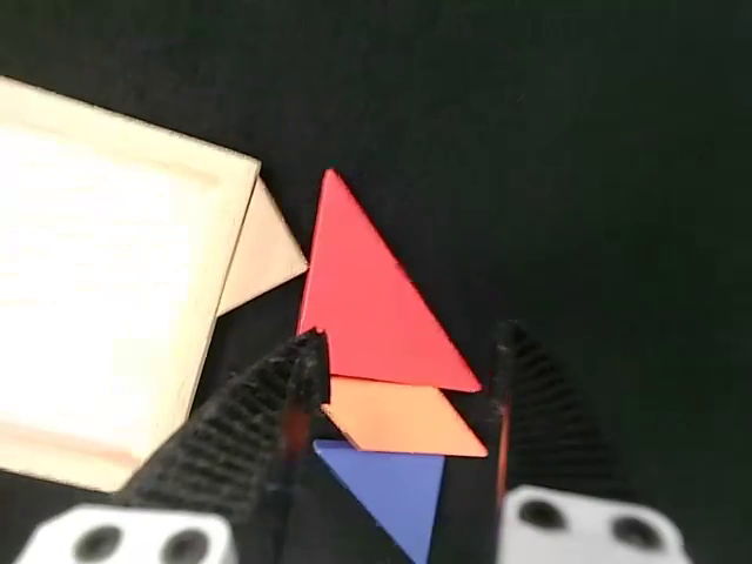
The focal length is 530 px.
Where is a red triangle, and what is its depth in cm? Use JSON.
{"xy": [370, 306], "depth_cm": 19.0}
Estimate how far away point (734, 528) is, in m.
0.224
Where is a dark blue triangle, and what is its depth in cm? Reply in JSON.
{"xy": [388, 487], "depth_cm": 19.8}
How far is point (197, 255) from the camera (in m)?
0.179
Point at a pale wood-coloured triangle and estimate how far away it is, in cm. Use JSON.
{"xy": [264, 253], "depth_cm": 18.4}
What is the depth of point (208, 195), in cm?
17.7
